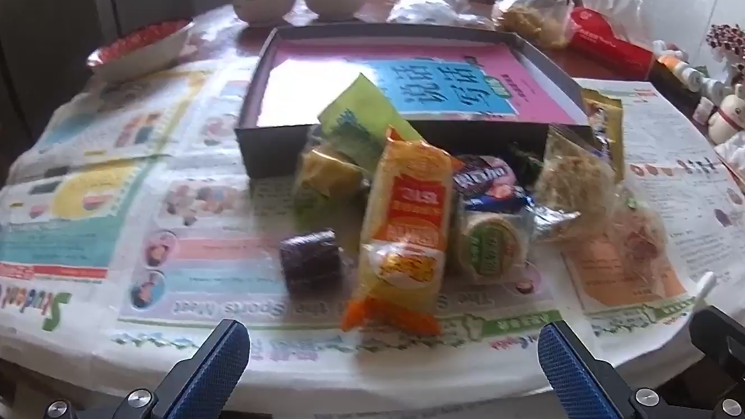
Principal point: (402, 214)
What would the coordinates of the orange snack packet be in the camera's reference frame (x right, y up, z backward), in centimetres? (0.5, 0.8, -15.9)
